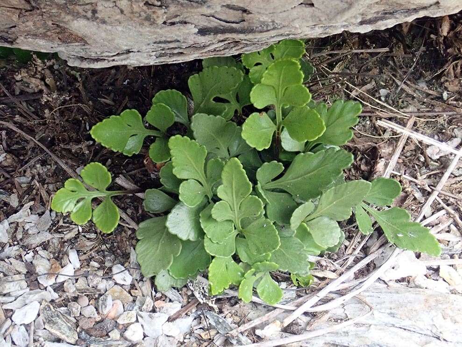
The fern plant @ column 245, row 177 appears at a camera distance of 0.334 m.
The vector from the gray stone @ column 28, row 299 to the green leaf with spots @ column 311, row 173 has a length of 0.175 m.
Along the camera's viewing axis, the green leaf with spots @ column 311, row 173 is 0.354 m out.
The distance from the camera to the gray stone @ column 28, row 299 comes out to 0.363 m.
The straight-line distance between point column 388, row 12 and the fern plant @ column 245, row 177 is 0.109 m.
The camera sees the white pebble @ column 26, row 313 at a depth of 0.358 m.
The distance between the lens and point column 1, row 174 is 0.381 m.
